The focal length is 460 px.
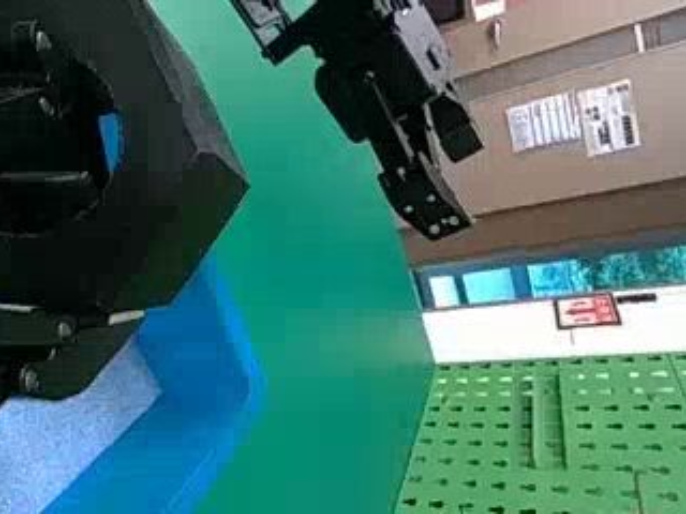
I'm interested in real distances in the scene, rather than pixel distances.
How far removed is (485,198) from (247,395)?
2.331 meters

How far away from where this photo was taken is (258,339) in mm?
562

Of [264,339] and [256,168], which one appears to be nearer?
[264,339]

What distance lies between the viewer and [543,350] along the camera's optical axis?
1.291m

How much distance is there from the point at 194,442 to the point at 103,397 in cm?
8.9

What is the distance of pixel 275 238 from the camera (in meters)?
0.648

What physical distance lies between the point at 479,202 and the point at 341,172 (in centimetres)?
176.4

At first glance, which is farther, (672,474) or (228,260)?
(672,474)

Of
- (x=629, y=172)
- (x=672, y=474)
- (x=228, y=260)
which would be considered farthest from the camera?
(x=629, y=172)

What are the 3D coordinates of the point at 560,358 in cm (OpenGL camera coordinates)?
(50.3, -23.6, -108.0)

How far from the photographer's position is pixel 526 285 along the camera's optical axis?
156.60 inches

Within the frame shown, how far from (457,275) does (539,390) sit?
2.781 metres

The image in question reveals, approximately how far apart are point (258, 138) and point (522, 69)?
2.141m

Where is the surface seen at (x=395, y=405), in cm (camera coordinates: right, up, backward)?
(10.3, -29.5, -91.5)

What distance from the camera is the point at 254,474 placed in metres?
0.506

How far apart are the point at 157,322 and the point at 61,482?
13.2 cm

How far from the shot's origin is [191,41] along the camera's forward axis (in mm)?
566

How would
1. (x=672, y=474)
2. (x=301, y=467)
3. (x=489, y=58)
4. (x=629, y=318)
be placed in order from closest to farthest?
(x=301, y=467), (x=672, y=474), (x=629, y=318), (x=489, y=58)

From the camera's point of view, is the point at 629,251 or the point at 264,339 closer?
the point at 264,339

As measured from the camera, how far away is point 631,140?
2181mm

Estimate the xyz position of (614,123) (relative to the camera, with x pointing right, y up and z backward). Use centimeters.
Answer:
(125.9, 62.4, -217.5)

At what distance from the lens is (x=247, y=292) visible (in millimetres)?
563

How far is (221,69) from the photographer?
614 mm
